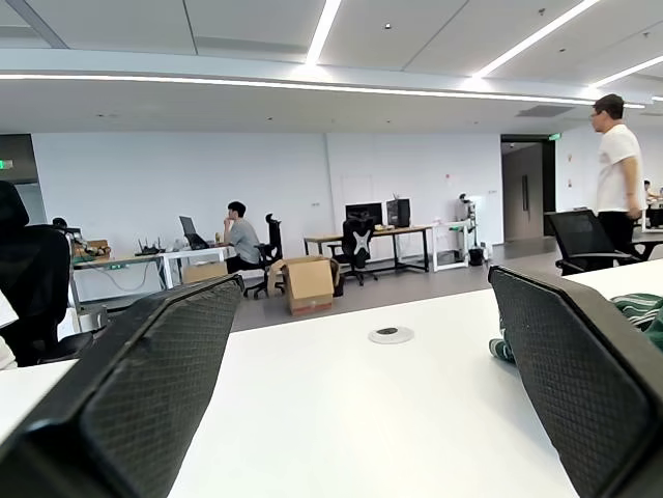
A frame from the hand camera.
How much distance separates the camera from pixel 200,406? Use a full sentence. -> The range from the camera to pixel 200,406 is 3.0 in.
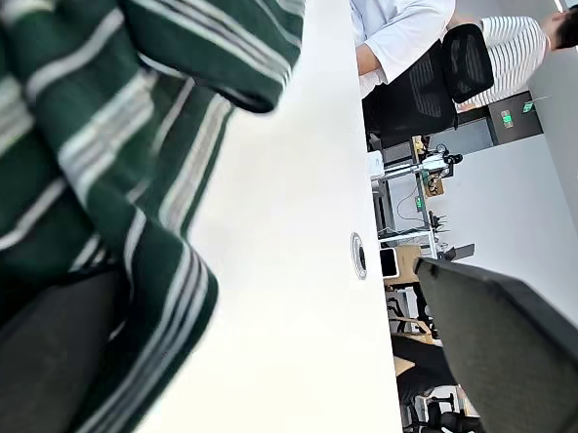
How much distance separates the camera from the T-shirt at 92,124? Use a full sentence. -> The range from the camera to the T-shirt at 92,124 is 3.4 in.
